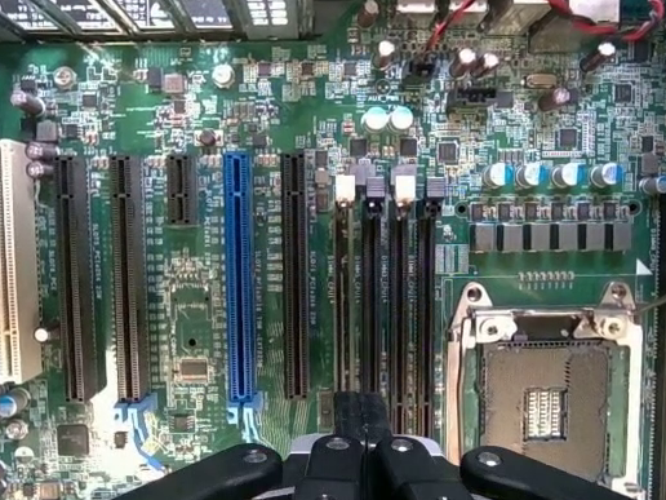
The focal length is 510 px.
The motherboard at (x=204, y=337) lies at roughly 19.4 centimeters from the camera.
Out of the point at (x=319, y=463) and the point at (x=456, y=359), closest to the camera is the point at (x=319, y=463).
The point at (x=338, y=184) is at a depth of 17.6 centimeters.
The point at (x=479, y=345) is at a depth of 19.7 centimeters.
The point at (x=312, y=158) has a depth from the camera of 19.3 centimeters.
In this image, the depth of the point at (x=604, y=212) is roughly 19.8 centimeters.
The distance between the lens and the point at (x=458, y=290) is 19.7 centimeters.
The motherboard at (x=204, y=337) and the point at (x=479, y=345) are 10.6 centimeters apart.
